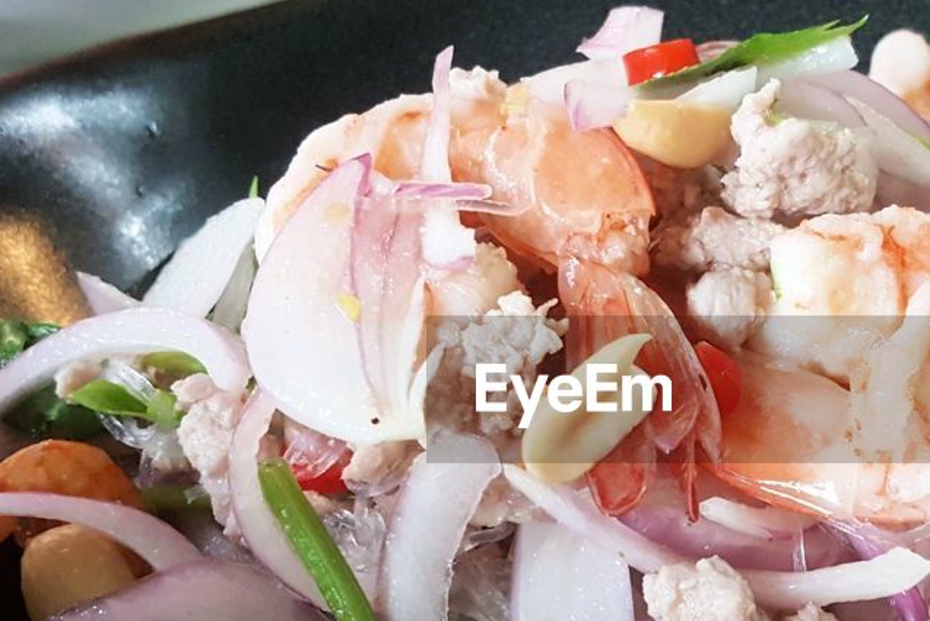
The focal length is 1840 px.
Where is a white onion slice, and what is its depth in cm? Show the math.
Position in the image: (764, 582)
Edges: (505, 477), (913, 586)
Size in pixels = √((913 - 505)² + (586 - 477)²) = 422 px
True size ≈ 4.4 cm
Distance from the camera = focal length · true size / size in pixels = 1840 · 4.4 / 422 = 19.2 cm
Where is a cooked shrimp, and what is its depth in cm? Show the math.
Position in the image: (500, 159)
Edges: (310, 136), (653, 200)
Size in pixels = √((653 - 310)² + (200 - 136)²) = 349 px
True size ≈ 3.7 cm
Distance from the camera = focal length · true size / size in pixels = 1840 · 3.7 / 349 = 19.5 cm
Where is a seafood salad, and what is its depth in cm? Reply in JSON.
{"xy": [631, 484], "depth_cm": 18.9}
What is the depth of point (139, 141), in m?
0.240
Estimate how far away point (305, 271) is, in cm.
19.1
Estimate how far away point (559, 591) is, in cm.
19.2
